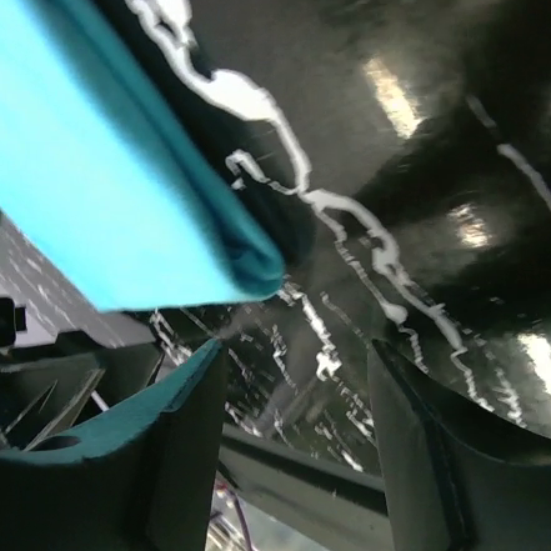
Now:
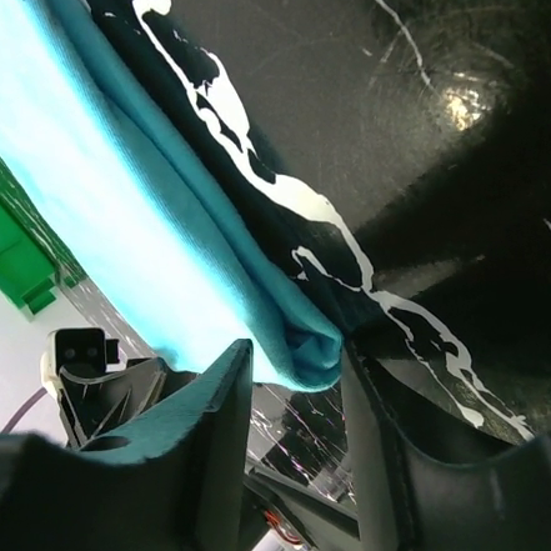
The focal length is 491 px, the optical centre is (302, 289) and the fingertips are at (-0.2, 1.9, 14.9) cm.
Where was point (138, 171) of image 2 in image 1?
[67, 60]
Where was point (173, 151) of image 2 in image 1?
[105, 45]
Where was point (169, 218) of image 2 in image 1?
[102, 113]
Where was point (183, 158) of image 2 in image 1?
[116, 52]
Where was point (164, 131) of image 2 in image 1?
[96, 22]
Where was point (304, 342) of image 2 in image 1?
[243, 254]
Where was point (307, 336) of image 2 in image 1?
[247, 248]
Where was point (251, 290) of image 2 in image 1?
[192, 198]
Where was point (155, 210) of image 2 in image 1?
[86, 104]
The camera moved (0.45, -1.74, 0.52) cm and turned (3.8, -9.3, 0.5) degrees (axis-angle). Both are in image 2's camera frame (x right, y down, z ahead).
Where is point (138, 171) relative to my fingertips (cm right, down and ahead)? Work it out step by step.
In image 1: (67, 60)
Lens distortion: small
Without the rotation = (67, 60) rotated by (-3.8, 9.3, -0.5) degrees = (162, 112)
Disparity in y = 112 − 171 = -59 px
Pixels from centre = 112 − 289 = -177 px
Depth = (focal length × move down − pixels from centre × move ahead) / disparity = (491 × (-1.74) − (-177) × 0.52) / (-59) = (-854.34 − (-92.04)) / (-59) = -762.3 / (-59) = 12.9 cm
Right of the camera = (x − centre x) × depth / focal length = (138 − 302) × 12.9 / 491 = -4.3 cm
Down from the camera = (y − centre y) × depth / focal length = (171 − 289) × 12.9 / 491 = -3.1 cm
Offset = (right, down, depth) − fingertips = (-4.3, -3.1, 12.9) − (-0.2, 1.9, 14.9) = (-4.1, -5.0, -2.0) cm
Is that point where the fingertips would close? no
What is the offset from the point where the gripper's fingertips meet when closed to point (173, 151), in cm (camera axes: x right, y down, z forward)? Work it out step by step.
In image 1: (105, 45)
Lens distortion: small
Without the rotation = (105, 45) rotated by (-3.8, 9.3, -0.5) degrees = (195, 96)
Disparity in y = 96 − 151 = -55 px
Pixels from centre = 96 − 289 = -193 px
Depth = (focal length × move down − pixels from centre × move ahead) / disparity = (491 × (-1.74) − (-193) × 0.52) / (-55) = (-854.34 − (-100.36)) / (-55) = -753.98 / (-55) = 13.7 cm
Right of the camera = (x − centre x) × depth / focal length = (173 − 302) × 13.7 / 491 = -3.6 cm
Down from the camera = (y − centre y) × depth / focal length = (151 − 289) × 13.7 / 491 = -3.9 cm
Offset = (right, down, depth) − fingertips = (-3.6, -3.9, 13.7) − (-0.2, 1.9, 14.9) = (-3.4, -5.8, -1.2) cm
Is that point where the fingertips would close? no
